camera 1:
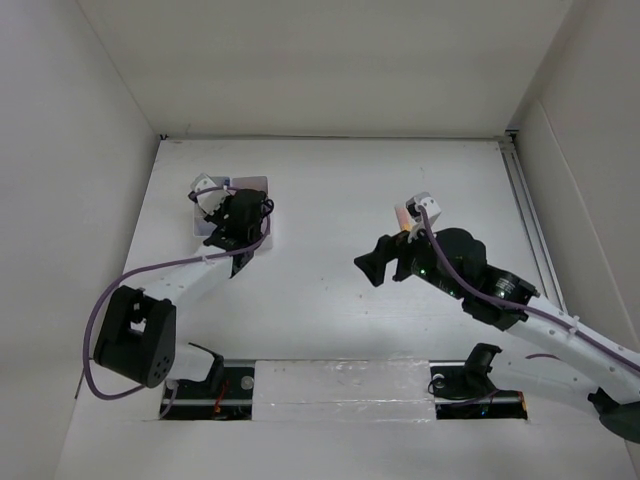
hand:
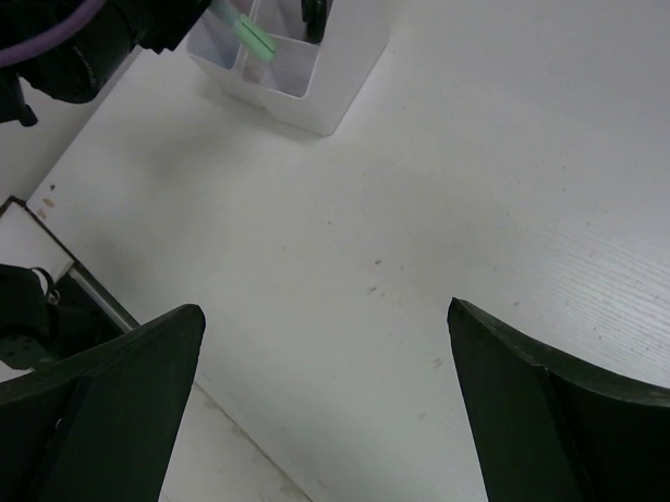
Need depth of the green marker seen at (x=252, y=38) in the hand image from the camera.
About 40.3 centimetres.

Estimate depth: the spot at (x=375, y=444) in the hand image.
About 36.0 centimetres.

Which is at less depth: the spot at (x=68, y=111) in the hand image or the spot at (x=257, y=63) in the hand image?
The spot at (x=257, y=63) in the hand image.

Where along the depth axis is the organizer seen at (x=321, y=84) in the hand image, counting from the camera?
About 42.9 centimetres.

